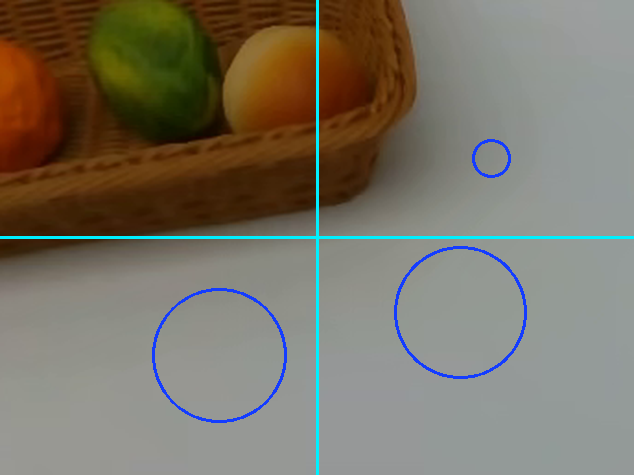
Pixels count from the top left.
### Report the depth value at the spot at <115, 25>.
About 22.0 in

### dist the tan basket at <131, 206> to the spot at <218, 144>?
About 2.5 in

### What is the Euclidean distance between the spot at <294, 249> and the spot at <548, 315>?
About 5.2 in

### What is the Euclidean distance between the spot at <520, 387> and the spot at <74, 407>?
About 7.7 in

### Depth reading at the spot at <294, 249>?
About 21.5 in

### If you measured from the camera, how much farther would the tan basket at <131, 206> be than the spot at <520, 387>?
About 3.0 in

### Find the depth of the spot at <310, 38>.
About 20.9 in

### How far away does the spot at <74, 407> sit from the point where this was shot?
About 19.7 in

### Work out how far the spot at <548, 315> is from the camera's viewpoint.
About 19.2 in

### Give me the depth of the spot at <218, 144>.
About 19.8 in

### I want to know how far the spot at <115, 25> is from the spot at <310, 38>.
About 3.9 in

